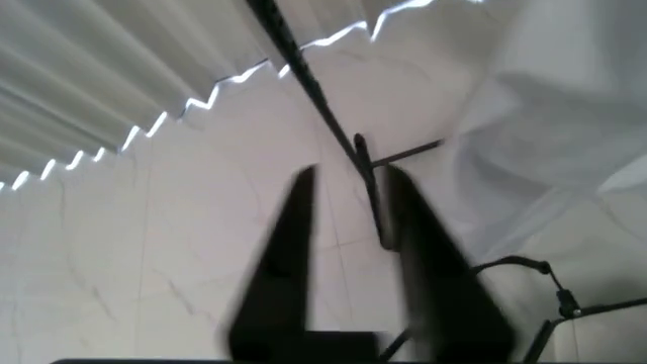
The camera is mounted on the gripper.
Query: Which lies at a shorter distance from the camera: point [157, 125] or point [258, 191]?
Result: Point [258, 191]
Query: How distant is point [258, 191] from point [171, 266]?
Result: Around 1.5 ft
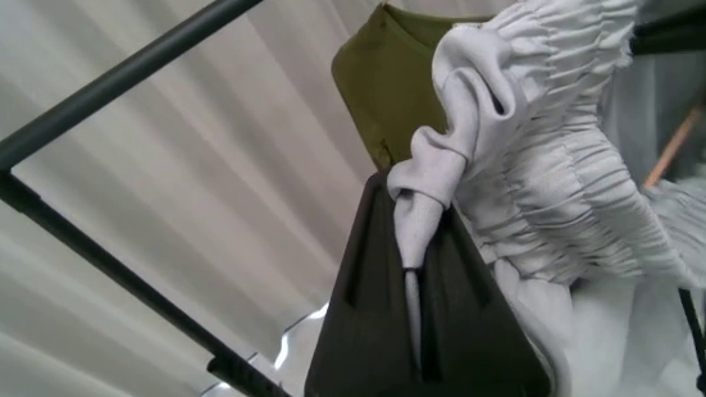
Query: Which lies at a shorter distance from the camera: point [180, 382] or point [396, 127]?
Result: Point [396, 127]
Query: How distant is point [378, 65] from point [98, 393]?
Result: Around 4.7 ft
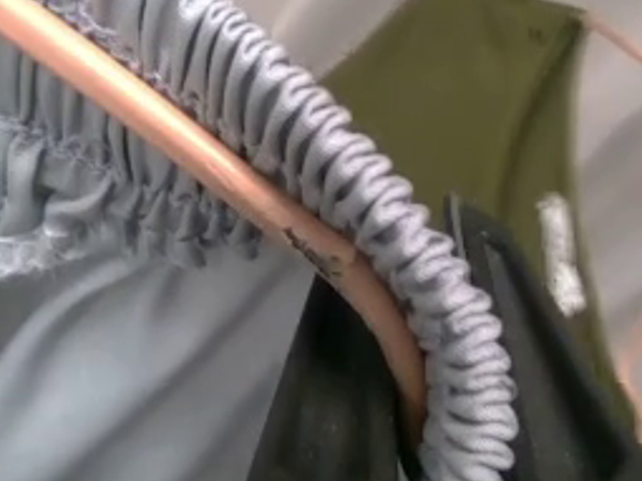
Query: Which lies at a shorter distance from the camera: point [522, 11] or point [305, 26]?
Result: Point [522, 11]
Query: How distant is point [305, 26] from point [633, 134]?
Result: Around 1.7 ft
